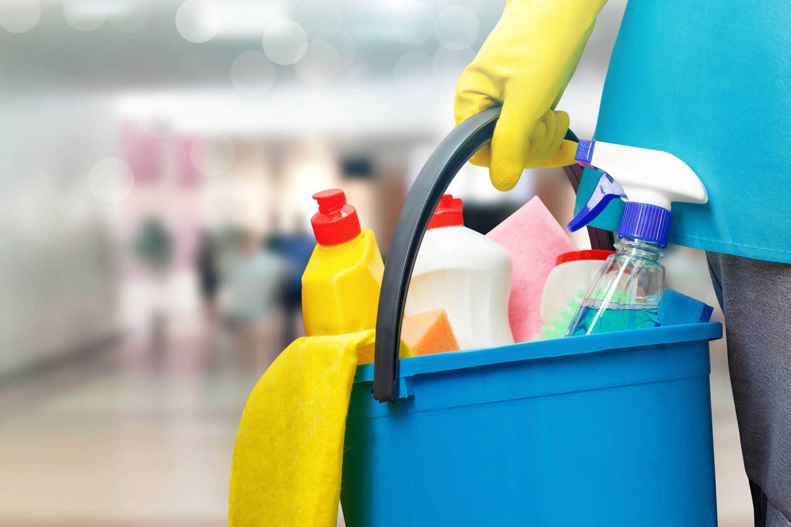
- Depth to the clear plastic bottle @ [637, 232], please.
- As far as I can tell, the clear plastic bottle @ [637, 232] is 51.3cm from the camera.
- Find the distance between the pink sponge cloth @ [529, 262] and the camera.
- Looking through the camera, the pink sponge cloth @ [529, 262] is about 74.5cm away.
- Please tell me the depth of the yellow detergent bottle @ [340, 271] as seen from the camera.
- The camera is separated from the yellow detergent bottle @ [340, 271] by 59.3cm.
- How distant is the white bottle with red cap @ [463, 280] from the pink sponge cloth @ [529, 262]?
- The straight-line distance between the pink sponge cloth @ [529, 262] and the white bottle with red cap @ [463, 280] is 10.8cm.
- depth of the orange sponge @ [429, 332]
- The orange sponge @ [429, 332] sits 58.8cm from the camera.
